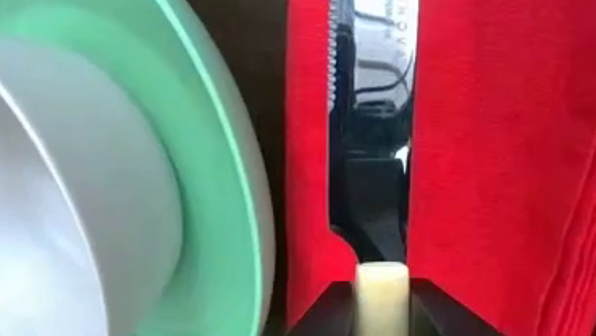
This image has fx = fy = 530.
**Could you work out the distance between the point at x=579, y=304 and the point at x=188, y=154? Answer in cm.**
Approximately 16.9 cm.

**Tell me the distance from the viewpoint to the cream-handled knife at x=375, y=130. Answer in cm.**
Approximately 9.9 cm.

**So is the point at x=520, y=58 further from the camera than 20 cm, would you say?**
No.

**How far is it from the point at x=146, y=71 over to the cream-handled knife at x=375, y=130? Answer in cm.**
Approximately 16.2 cm.

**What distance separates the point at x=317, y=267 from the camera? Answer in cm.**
Approximately 22.0 cm.

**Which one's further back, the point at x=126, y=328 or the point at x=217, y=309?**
The point at x=217, y=309.

